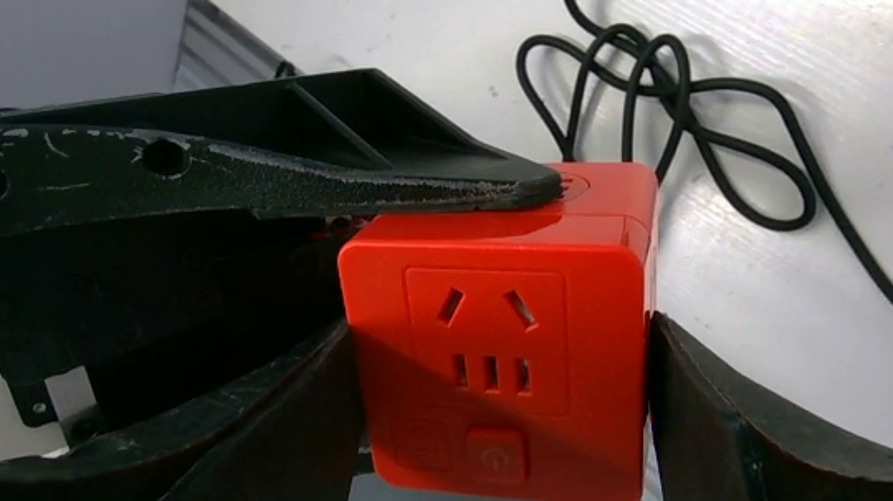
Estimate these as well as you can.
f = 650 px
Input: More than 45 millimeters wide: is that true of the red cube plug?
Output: Yes.
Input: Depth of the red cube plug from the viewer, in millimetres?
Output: 124 millimeters.
